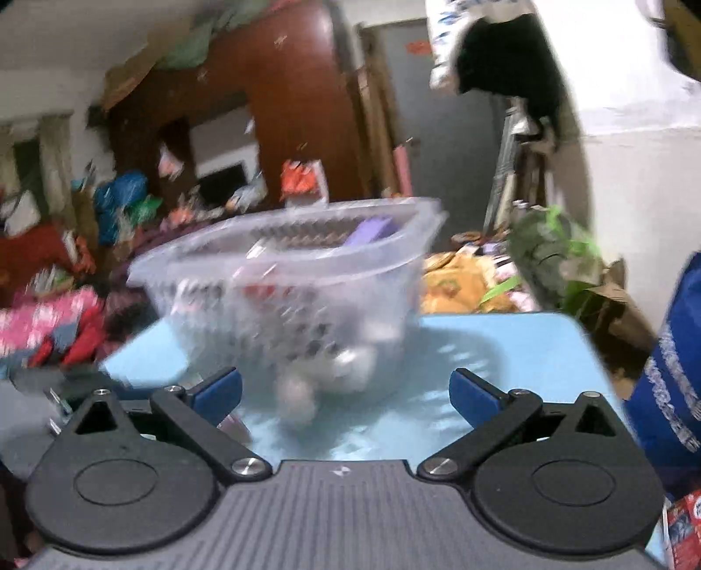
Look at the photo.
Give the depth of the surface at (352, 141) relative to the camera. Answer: 219.3 centimetres
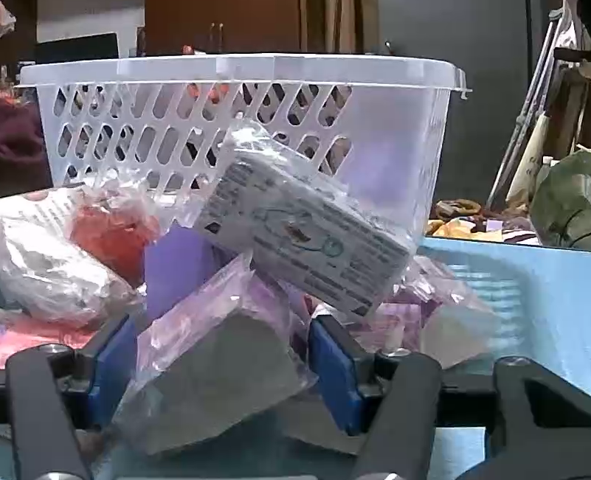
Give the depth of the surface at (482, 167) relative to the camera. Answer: 264.0 centimetres
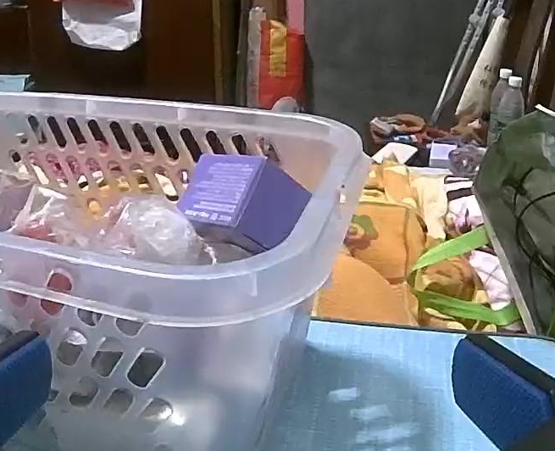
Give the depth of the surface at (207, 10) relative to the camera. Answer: 230.1 centimetres
